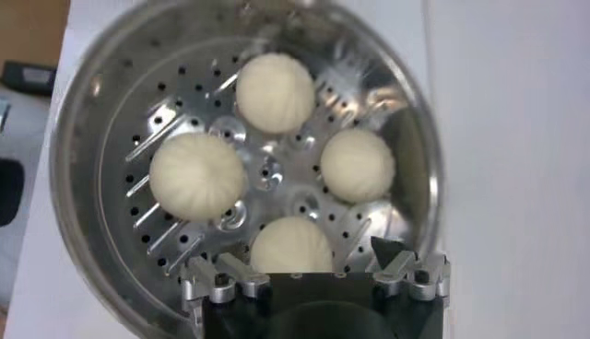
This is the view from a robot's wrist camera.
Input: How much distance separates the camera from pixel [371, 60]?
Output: 289 mm
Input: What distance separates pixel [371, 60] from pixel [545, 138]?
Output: 563 mm
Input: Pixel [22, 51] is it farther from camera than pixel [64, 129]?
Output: Yep
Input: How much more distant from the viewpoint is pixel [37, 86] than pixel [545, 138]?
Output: 371 mm
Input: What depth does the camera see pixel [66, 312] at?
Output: 349 mm
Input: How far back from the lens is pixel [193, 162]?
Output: 229 mm
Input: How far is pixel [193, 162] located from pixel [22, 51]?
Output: 1256 mm
